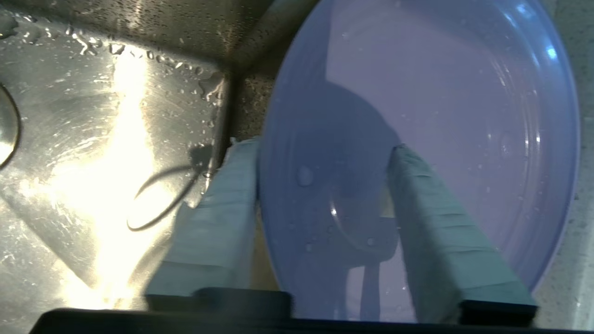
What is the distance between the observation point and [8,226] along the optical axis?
0.253 m

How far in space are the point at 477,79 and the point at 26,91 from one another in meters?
0.362

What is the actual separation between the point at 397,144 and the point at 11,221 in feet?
1.046

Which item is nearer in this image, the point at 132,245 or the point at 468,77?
the point at 468,77

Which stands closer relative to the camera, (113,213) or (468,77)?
(468,77)

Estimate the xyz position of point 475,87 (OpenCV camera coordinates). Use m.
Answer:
(0.109, -0.050, 0.183)

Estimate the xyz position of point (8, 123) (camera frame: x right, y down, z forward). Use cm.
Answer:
(-24.8, -3.8, 25.3)

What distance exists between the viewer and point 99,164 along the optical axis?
0.278m

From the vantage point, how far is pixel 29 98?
10.36 inches

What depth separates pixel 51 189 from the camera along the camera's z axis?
265 mm

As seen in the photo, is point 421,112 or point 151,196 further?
point 151,196

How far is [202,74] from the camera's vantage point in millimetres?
309

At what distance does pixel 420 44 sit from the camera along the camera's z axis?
0.525 ft

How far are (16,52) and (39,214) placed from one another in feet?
0.477

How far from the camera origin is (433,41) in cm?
16.5

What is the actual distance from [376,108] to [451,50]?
67 millimetres

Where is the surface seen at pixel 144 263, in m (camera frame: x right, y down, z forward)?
(-0.151, 0.094, 0.290)

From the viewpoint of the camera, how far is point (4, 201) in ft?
0.826

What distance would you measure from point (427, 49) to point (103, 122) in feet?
0.928

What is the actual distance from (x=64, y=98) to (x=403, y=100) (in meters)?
0.296

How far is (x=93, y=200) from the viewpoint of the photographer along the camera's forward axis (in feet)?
0.904
